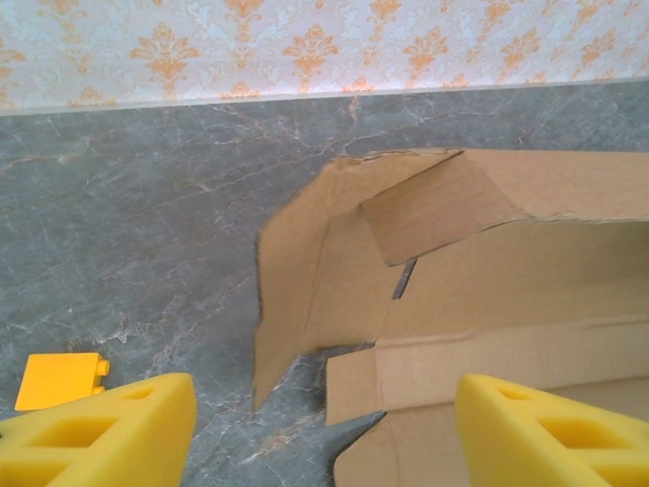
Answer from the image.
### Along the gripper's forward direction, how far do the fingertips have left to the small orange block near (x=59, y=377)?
Around 10.5 cm to go.

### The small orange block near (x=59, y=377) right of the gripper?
no

